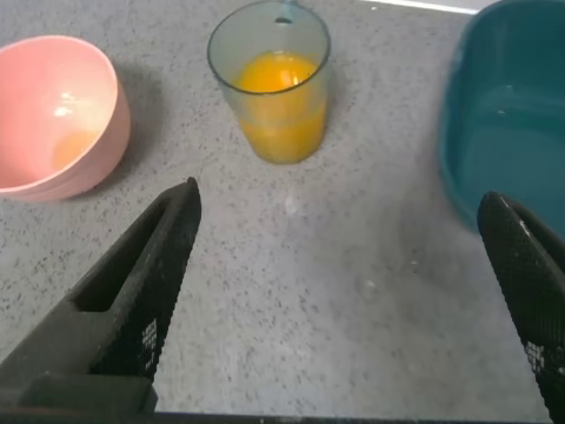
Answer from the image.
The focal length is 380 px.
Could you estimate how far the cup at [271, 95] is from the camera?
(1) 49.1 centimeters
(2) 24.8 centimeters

2

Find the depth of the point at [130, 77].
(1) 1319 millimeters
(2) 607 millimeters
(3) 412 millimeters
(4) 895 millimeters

3

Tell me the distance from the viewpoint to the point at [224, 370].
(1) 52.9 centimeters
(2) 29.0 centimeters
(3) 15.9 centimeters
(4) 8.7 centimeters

2

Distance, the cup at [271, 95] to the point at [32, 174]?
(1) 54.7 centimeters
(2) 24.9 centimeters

2

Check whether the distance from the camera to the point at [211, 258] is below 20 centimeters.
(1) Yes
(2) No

2

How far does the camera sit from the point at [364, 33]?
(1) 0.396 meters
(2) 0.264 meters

1

